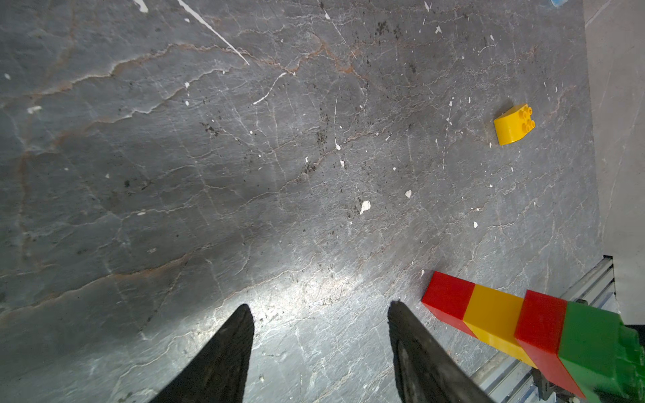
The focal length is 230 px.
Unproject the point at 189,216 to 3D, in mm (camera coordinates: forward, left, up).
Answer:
(125, 73, -12)

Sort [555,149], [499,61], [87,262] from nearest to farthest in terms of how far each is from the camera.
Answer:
[87,262] → [499,61] → [555,149]

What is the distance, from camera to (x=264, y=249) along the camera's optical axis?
0.144m

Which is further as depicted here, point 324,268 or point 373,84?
point 373,84

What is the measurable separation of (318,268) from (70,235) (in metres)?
0.131

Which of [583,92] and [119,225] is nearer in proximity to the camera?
[119,225]

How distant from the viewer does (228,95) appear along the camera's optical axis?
137 mm

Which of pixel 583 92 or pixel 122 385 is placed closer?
pixel 122 385

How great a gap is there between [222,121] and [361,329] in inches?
6.80

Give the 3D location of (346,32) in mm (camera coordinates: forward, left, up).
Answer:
(179, -20, 119)

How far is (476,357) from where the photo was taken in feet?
0.813

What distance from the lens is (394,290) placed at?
19.4cm

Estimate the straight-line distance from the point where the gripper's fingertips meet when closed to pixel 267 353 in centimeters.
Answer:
7.4

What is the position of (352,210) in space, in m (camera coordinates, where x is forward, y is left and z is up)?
(0.176, -0.024, -0.013)

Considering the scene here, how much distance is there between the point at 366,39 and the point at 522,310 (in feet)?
0.701

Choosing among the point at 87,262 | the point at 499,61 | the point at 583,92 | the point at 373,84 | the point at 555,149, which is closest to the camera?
the point at 87,262

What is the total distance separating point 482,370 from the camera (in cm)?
25.2

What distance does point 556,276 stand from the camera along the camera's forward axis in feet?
1.163

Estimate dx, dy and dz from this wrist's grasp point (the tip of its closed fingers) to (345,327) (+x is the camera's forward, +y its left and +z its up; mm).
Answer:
(75, -18, -45)

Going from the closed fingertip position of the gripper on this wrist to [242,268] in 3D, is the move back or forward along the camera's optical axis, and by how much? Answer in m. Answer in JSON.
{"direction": "forward", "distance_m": 0.042}

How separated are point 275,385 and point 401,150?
19.3cm

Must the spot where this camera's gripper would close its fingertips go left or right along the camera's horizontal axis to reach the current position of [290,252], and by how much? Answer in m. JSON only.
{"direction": "left", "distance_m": 0.021}

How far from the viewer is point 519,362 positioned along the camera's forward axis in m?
0.290

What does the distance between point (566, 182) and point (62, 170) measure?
610 mm

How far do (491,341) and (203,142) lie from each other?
0.766 ft

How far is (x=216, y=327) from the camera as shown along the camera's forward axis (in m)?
0.130

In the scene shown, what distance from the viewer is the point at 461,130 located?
247 mm
